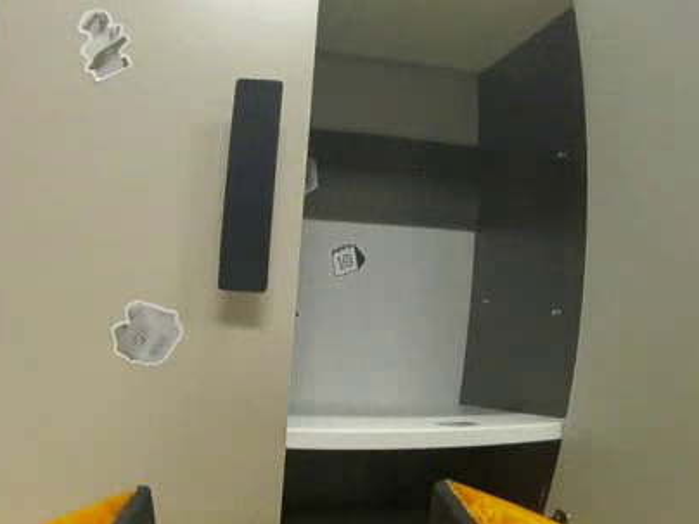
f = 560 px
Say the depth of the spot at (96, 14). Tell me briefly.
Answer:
Roughly 312 mm.
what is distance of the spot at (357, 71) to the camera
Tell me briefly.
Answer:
I'd estimate 632 mm.
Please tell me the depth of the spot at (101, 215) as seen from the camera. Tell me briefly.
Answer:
315 mm or so.
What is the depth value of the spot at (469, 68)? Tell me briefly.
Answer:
It's about 633 mm away.
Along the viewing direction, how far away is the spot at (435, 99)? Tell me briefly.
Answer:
I'd estimate 649 mm.
